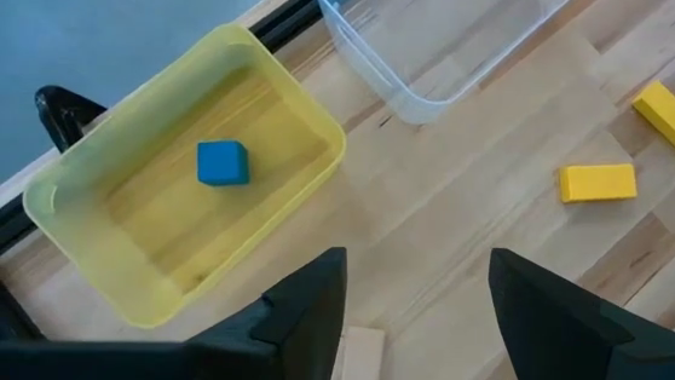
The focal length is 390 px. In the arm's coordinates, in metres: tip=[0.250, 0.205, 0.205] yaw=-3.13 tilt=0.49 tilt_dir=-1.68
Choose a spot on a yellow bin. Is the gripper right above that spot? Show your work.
Yellow bin: at (73, 189)
Going straight down, the gripper lands at: (386, 260)
Gap right in the picture ≈ -0.227 m
Gap up in the picture ≈ 0.050 m
Picture right, in the arm's axes = (cos(yaw), sin(yaw)) = (cos(-3.13), sin(-3.13)) = (-1.000, -0.012)
Picture up, in the arm's axes = (-sin(yaw), cos(yaw)) = (0.012, -1.000)
Move = gap right * picture right + gap up * picture up = -0.227 * (-1.000, -0.012) + 0.050 * (0.012, -1.000) = (0.228, -0.047) m
Target = tip + move = (0.250, 0.205) + (0.228, -0.047) = (0.478, 0.158) m
Length of the move = sqrt(0.228^2 + (-0.047)^2) = 0.233 m
Lined up (within 0.02 m)? 0.233 >= 0.02, so no
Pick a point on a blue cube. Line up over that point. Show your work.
Blue cube: at (224, 163)
Going straight down, the gripper lands at: (386, 260)
Gap right in the picture ≈ -0.123 m
Gap up in the picture ≈ 0.070 m
Picture right, in the arm's axes = (cos(yaw), sin(yaw)) = (cos(-3.13), sin(-3.13)) = (-1.000, -0.012)
Picture up, in the arm's axes = (-sin(yaw), cos(yaw)) = (0.012, -1.000)
Move = gap right * picture right + gap up * picture up = -0.123 * (-1.000, -0.012) + 0.070 * (0.012, -1.000) = (0.124, -0.069) m
Target = tip + move = (0.250, 0.205) + (0.124, -0.069) = (0.374, 0.136) m
Length of the move = sqrt(0.124^2 + (-0.069)^2) = 0.142 m
Lined up before the move (within 0.02 m)? 0.142 >= 0.02, so no
